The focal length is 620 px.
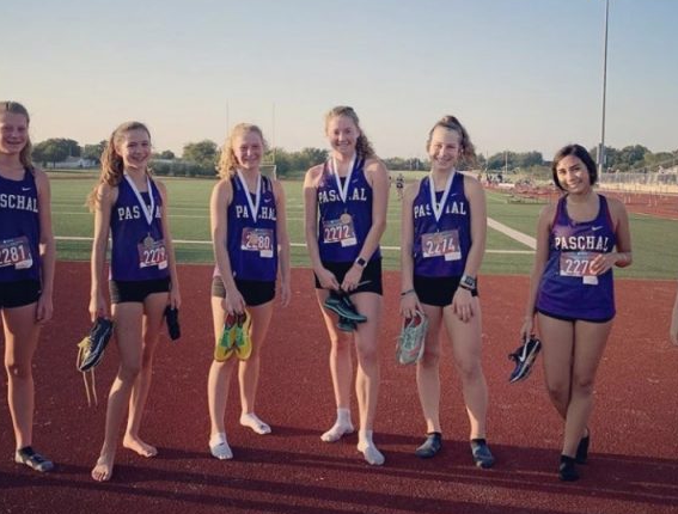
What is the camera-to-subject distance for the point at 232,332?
4.12 m

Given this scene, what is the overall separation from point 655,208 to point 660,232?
46.5ft

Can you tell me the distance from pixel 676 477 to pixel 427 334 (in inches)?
70.5

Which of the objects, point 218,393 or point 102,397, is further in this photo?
point 102,397

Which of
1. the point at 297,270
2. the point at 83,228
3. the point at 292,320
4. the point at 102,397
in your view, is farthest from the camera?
the point at 83,228

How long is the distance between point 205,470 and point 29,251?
1781 mm

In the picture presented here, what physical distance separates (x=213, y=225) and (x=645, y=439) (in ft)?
11.5

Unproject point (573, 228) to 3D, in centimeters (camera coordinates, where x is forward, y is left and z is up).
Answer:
(410, -149, 19)

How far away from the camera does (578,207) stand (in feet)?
13.6

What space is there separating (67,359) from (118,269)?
289 cm

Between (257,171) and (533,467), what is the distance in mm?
2701

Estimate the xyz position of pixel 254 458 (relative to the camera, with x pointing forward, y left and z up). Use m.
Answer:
(4.23, 0.58, -1.35)

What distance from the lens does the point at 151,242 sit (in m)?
3.92

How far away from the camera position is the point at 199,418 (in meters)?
4.89

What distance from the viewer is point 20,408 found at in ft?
12.8

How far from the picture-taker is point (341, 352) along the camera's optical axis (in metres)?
4.50

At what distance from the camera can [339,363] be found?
4.52m

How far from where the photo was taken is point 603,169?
66245 millimetres

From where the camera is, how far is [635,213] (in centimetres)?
2827

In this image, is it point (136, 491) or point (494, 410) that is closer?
point (136, 491)

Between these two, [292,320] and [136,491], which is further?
[292,320]

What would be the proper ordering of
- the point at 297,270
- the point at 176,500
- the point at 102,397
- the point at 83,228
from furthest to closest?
1. the point at 83,228
2. the point at 297,270
3. the point at 102,397
4. the point at 176,500

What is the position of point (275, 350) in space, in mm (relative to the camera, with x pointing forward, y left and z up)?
(6736, 699, -1011)
